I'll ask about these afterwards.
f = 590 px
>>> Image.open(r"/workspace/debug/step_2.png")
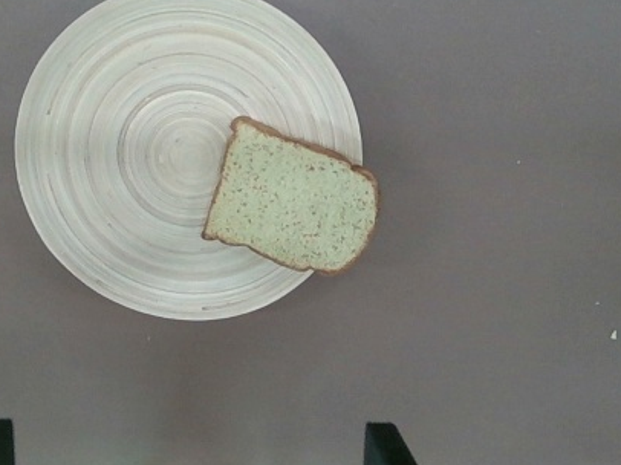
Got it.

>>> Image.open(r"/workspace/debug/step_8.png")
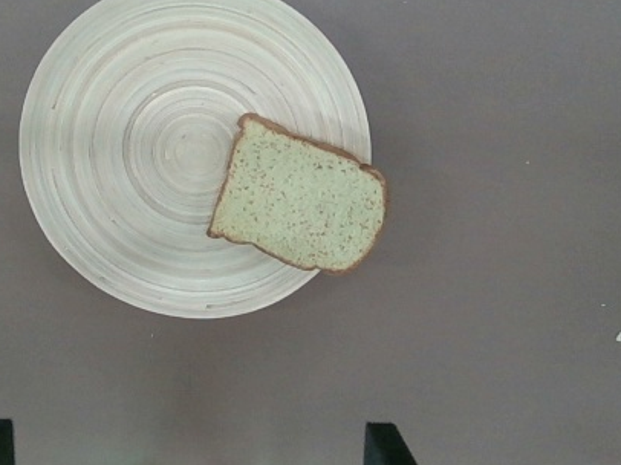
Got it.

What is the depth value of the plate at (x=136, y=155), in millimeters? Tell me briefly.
It's 531 millimetres away.
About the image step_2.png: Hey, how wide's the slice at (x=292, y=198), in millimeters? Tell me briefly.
The slice at (x=292, y=198): about 140 millimetres.
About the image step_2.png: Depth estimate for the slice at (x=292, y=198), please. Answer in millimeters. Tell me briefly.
Around 512 millimetres.
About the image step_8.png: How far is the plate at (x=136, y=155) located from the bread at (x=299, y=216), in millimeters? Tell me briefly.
About 154 millimetres, straight-line.
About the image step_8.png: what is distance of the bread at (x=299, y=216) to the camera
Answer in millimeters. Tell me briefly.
511 millimetres, roughly.
